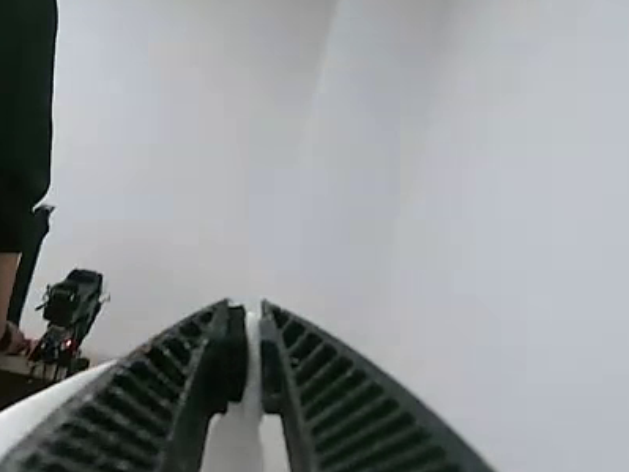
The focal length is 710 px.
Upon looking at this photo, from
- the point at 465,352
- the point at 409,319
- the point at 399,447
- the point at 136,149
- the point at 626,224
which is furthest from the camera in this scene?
the point at 136,149

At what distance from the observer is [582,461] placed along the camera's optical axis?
29.41 inches

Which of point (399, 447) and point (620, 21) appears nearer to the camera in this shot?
point (399, 447)

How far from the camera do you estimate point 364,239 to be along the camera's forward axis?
1362 mm

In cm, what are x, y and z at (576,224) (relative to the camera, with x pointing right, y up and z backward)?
(29.8, 1.3, -83.1)

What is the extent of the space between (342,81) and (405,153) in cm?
19.1

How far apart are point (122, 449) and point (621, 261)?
734 mm

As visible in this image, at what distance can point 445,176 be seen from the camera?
120.0cm

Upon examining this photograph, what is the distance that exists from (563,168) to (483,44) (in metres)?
0.367

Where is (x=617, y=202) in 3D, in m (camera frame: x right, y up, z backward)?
(0.319, 0.036, -0.771)

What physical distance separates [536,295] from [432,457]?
0.825m

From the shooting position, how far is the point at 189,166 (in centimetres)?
153.4

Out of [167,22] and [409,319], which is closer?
[409,319]

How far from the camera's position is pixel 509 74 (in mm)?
1059

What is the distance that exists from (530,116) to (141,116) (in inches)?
34.32

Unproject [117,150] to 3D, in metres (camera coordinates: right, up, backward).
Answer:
(-0.423, 0.182, -1.517)

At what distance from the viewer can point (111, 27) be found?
5.031 ft

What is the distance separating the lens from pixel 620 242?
2.472 feet

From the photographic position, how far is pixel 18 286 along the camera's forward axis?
0.910 metres

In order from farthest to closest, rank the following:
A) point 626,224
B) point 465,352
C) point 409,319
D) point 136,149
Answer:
point 136,149 → point 409,319 → point 465,352 → point 626,224

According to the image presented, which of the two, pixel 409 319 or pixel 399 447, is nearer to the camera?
pixel 399 447

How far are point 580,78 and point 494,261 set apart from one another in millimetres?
264

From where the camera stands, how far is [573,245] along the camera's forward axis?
830 millimetres
